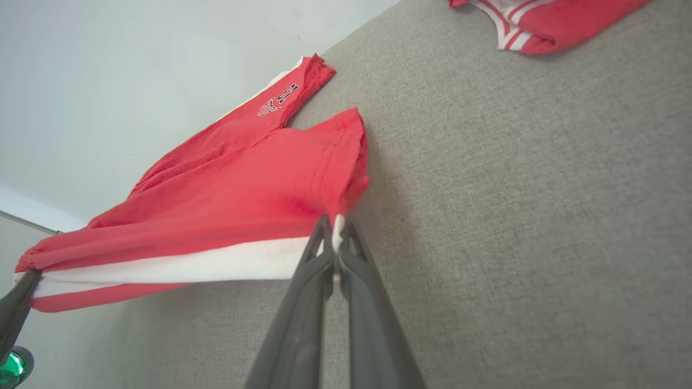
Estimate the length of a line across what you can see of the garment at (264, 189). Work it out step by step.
True span ≈ 25.5 cm
Edges: (101, 304), (361, 122)
Span in pixels = √((361 - 101)² + (304 - 122)²) = 317 px
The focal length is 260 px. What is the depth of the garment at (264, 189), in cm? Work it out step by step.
Distance = focal length × true span / span in pixels = 260 × 25.5 / 317 = 20.9 cm
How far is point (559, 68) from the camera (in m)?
0.151
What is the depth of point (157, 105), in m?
0.613
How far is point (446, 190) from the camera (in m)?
0.154
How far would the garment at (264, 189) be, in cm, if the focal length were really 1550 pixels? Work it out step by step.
Distance = focal length × true span / span in pixels = 1550 × 25.5 / 317 = 124.7 cm
